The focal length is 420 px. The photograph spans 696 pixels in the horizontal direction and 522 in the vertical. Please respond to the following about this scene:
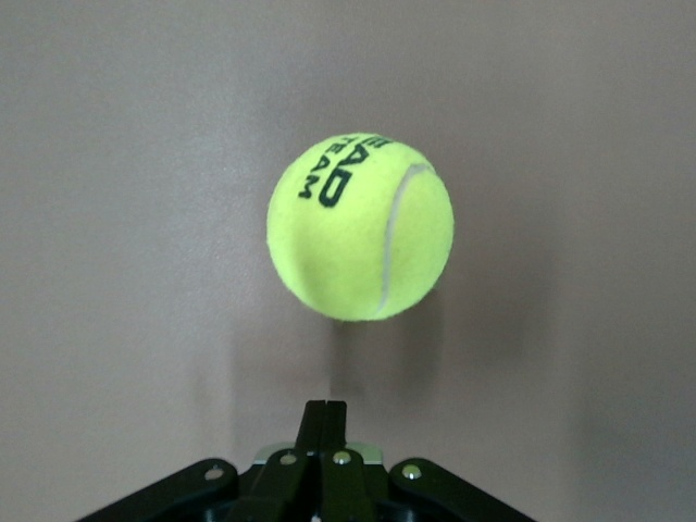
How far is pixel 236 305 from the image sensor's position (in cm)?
17.9

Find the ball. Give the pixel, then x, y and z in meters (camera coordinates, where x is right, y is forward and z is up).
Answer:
(361, 225), at (0.003, 0.122, 0.012)

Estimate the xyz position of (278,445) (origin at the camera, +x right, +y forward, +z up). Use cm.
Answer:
(-3.1, 17.8, -7.6)

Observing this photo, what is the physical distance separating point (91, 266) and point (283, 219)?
0.098m

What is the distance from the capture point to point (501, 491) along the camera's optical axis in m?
0.193

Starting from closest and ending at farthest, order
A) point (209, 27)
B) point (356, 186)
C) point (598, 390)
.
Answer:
point (356, 186) → point (209, 27) → point (598, 390)

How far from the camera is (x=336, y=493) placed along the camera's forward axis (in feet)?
0.316

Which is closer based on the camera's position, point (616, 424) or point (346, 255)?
point (346, 255)

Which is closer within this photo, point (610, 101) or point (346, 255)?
point (346, 255)

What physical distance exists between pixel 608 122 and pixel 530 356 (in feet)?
0.356

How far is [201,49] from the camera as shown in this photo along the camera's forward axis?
0.170 metres

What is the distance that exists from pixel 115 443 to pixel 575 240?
0.721ft

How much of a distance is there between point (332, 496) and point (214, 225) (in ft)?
0.390

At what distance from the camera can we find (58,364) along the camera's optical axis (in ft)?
0.579

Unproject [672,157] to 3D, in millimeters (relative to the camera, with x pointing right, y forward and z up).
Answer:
(143, 186, 48)

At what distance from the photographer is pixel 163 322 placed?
178mm

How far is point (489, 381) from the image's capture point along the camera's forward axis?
18.9 cm

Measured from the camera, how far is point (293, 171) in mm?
136
